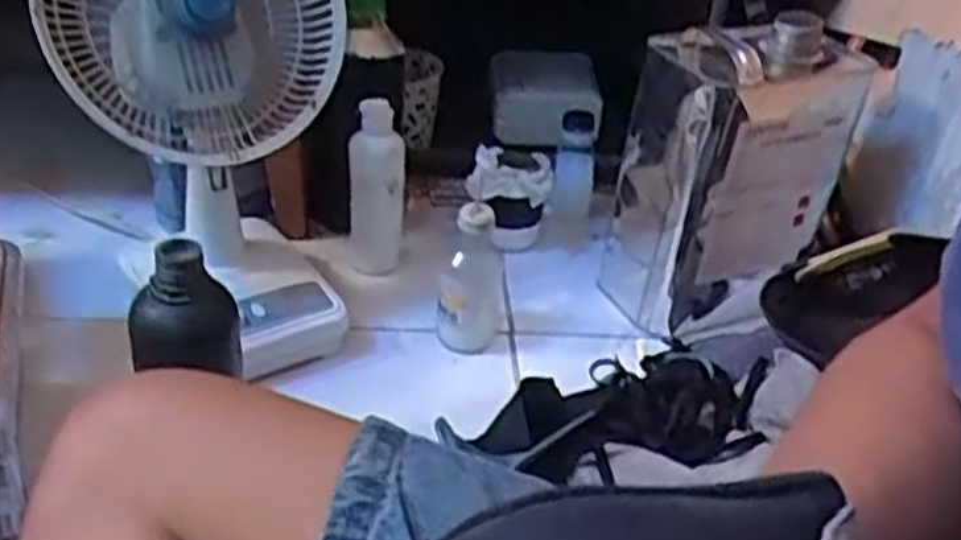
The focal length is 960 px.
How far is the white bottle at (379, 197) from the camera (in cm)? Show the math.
Opposite edges: (375, 98), (375, 275)
Physical size ≈ 16.0 cm
Size in the image = 275 − 98 = 177 px
Distance from the camera = focal length × physical size ÷ size in the image = 960 × 16.0 ÷ 177 = 86.8 cm
